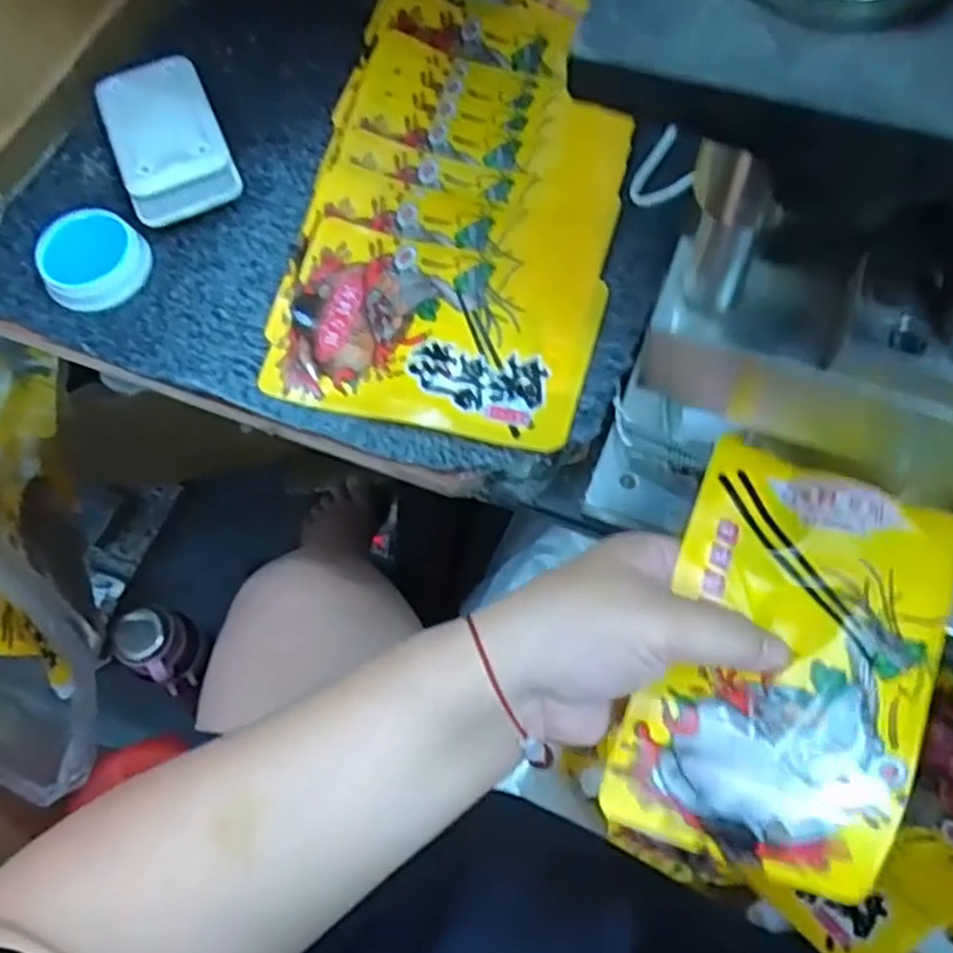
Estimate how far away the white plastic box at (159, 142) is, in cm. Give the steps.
Edges: (134, 67), (196, 215)
Actual size ≈ 10.3 cm
Apparent size = sqrt((196 - 134)^2 + (215 - 67)^2) = 160 px
Focal length ≈ 810 px
Distance = focal length * actual size / apparent size = 810 * 10.3 / 160 = 52.1 cm
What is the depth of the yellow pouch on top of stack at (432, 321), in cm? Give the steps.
Edges: (273, 304), (587, 372)
Actual size ≈ 18.2 cm
Apparent size = sqrt((587 - 273)^2 + (372 - 304)^2) = 321 px
Distance = focal length * actual size / apparent size = 810 * 18.2 / 321 = 45.9 cm
